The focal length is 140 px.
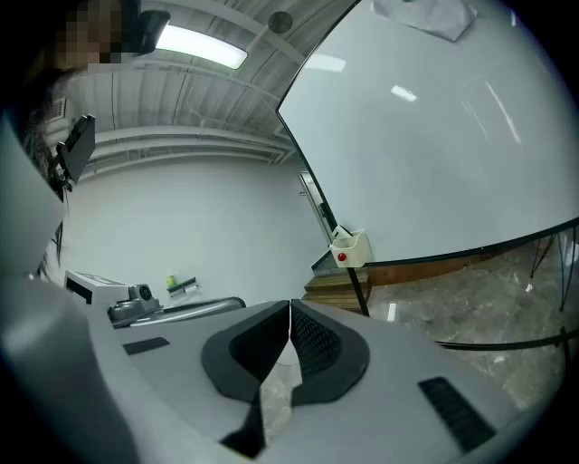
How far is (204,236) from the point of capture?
1.418m

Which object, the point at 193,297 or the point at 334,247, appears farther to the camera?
the point at 193,297

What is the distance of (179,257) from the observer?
116.2cm

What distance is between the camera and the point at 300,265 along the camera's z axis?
227.0cm

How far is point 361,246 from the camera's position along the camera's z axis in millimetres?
467

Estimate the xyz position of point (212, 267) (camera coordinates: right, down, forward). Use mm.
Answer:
(-861, 400, 1363)

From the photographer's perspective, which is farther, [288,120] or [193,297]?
[193,297]

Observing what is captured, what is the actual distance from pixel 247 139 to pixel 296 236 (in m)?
1.747

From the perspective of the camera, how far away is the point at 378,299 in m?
1.333

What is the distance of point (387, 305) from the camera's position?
1.181m

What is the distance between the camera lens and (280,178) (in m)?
2.717

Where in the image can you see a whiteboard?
[435,136]

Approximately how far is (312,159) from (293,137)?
17.2 centimetres

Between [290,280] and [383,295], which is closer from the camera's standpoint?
[383,295]

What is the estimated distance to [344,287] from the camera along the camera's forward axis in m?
1.701

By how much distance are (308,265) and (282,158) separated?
222.1 centimetres

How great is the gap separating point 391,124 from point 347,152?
177mm

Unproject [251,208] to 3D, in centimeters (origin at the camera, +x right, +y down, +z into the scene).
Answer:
(-57.5, -33.7, 199.4)
